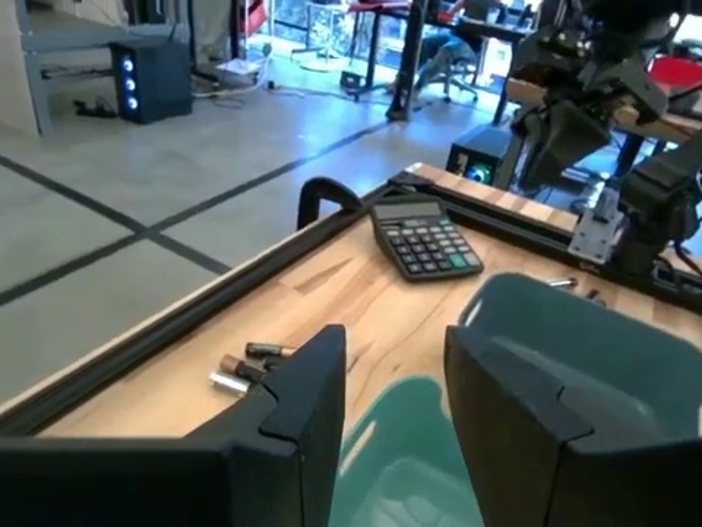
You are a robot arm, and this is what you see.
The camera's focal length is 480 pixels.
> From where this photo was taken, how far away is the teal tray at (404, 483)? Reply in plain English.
Roughly 0.349 m.
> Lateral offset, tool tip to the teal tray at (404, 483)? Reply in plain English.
It's 0.025 m right.
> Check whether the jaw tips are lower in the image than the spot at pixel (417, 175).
Yes.
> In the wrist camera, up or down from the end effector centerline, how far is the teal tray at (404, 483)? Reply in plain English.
0.213 m down in the wrist view.
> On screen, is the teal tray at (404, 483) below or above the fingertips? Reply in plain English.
The teal tray at (404, 483) appears below the fingertips in the picture.
